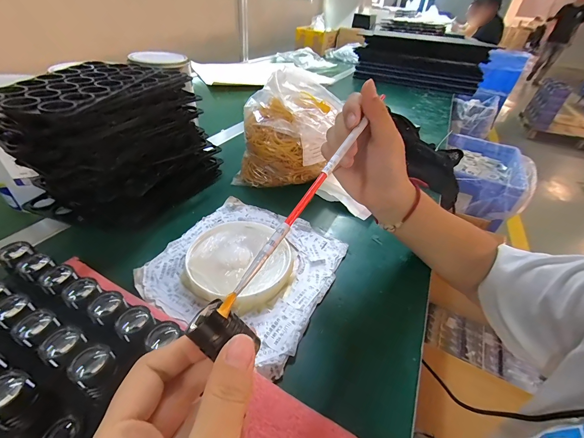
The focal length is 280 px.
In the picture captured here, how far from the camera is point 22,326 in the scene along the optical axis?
18.3 centimetres

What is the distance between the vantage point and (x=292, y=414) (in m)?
0.214

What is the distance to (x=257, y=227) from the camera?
373 millimetres

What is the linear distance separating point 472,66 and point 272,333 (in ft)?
4.182

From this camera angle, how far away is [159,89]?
1.132 ft

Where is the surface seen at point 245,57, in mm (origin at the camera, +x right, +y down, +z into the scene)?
(-214, -754, 1296)

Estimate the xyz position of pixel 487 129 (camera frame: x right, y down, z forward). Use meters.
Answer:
(1.555, -0.712, 2.216)

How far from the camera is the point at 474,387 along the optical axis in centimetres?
59.6

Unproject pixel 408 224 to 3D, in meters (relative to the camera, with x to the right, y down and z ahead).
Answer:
(0.139, 0.006, 0.333)

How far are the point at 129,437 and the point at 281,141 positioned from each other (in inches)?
15.04

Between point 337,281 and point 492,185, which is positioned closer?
point 337,281

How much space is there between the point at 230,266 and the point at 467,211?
1282 millimetres

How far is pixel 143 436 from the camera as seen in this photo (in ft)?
0.382

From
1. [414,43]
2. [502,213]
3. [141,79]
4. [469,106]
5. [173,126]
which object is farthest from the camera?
[469,106]

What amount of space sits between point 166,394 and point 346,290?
0.734ft

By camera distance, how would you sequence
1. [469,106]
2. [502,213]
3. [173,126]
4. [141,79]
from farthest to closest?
[469,106]
[502,213]
[173,126]
[141,79]

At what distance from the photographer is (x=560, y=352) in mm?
268

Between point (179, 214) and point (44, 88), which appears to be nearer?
point (44, 88)

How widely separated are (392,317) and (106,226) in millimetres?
356

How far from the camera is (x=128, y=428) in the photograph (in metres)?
0.115

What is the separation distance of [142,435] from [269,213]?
0.319 metres

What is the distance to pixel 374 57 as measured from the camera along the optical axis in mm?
1208

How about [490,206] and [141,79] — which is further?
[490,206]
